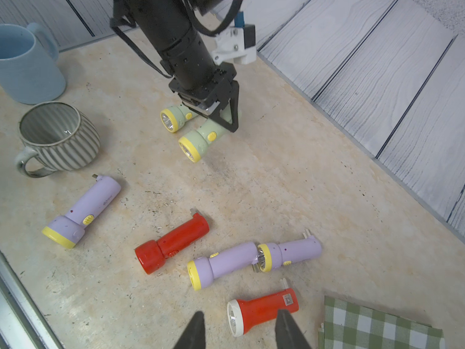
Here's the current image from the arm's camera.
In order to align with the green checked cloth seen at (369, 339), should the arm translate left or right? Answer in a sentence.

To line up with the green checked cloth, the gripper must shift right.

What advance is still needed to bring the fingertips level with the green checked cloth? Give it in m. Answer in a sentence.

The axial distance from the jaws to the green checked cloth is 0.153 metres.

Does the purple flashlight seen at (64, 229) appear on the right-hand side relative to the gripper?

no

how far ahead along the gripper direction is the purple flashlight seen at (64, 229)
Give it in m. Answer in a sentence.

Ignoring sideways offset, the purple flashlight seen at (64, 229) is ahead of the fingertips along the approach axis by 0.190 metres.

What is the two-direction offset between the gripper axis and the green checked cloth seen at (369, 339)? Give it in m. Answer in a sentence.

The alignment correction needed for the green checked cloth seen at (369, 339) in the gripper's frame is 0.213 metres to the right and 0.273 metres down.

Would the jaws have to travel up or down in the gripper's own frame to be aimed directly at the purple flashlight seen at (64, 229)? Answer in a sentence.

In the gripper's own frame, pointing straight at the purple flashlight seen at (64, 229) requires the gripper to move down.

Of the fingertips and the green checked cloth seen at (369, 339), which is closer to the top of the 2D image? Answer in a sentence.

The fingertips are closer to the top edge than the green checked cloth seen at (369, 339).

